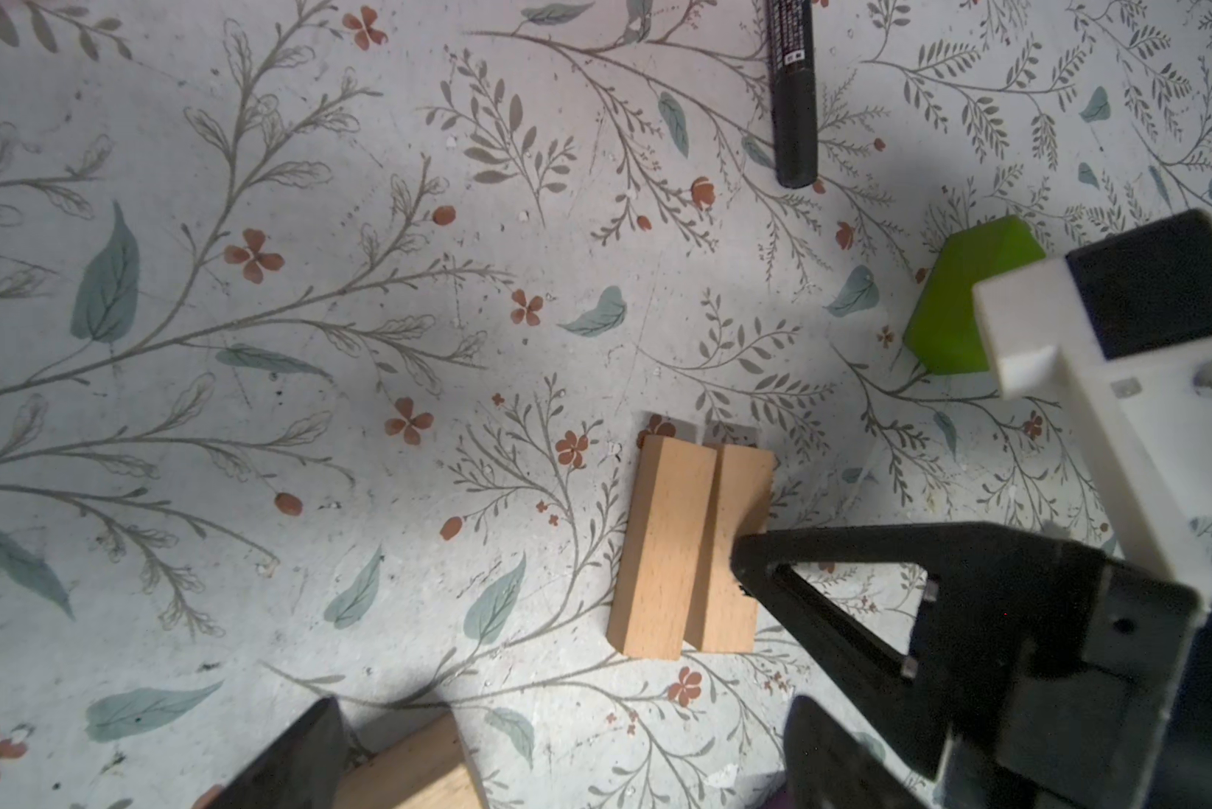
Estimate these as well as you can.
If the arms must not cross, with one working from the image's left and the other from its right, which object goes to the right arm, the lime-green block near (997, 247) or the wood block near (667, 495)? the lime-green block
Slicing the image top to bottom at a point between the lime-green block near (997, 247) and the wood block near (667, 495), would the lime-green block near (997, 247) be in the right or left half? right
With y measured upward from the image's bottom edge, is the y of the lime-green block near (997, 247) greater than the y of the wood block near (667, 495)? yes
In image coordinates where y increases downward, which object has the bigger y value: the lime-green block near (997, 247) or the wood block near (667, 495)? the wood block
